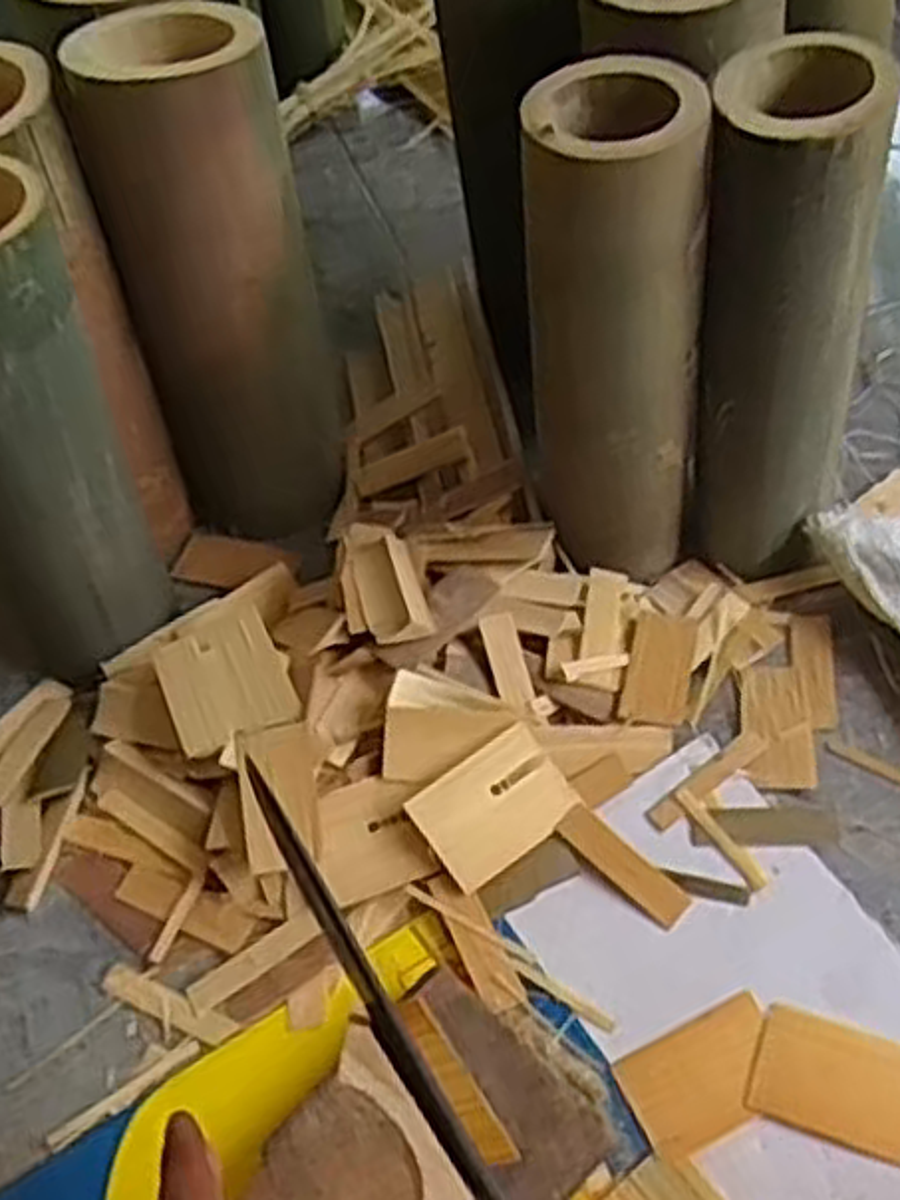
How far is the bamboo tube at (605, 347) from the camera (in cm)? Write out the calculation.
Edges: (616, 56), (616, 572)
Actual size ≈ 25.4 cm
Size in the image = 572 - 56 = 516 px
Focal length ≈ 1230 px
Distance = focal length * actual size / size in the image = 1230 * 25.4 / 516 = 60.5 cm
